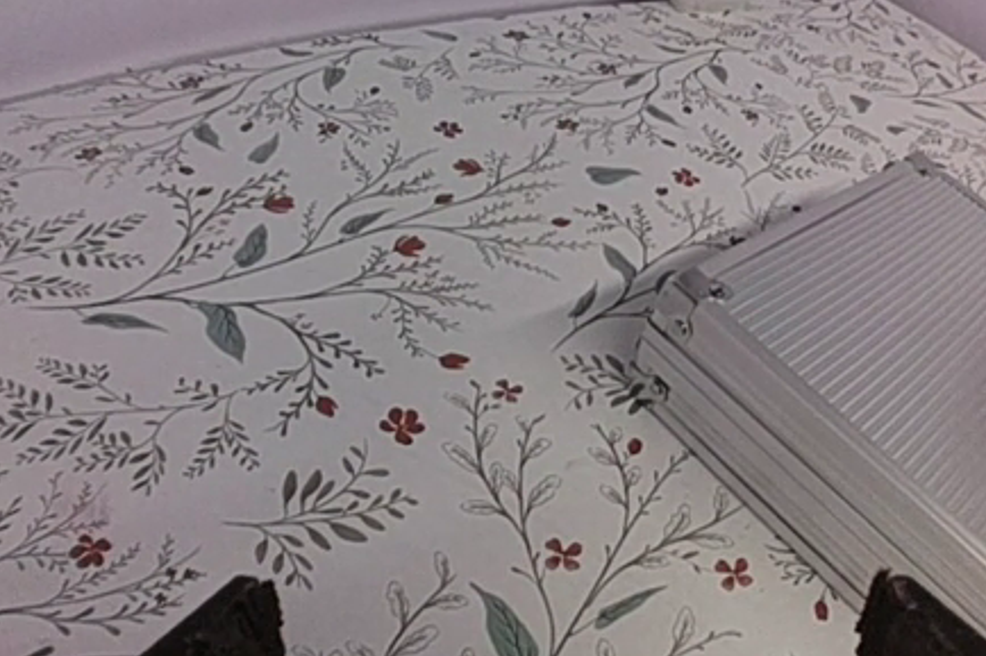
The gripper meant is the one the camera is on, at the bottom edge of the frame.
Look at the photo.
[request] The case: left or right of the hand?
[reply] right
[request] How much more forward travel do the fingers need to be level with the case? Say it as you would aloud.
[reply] fifteen centimetres
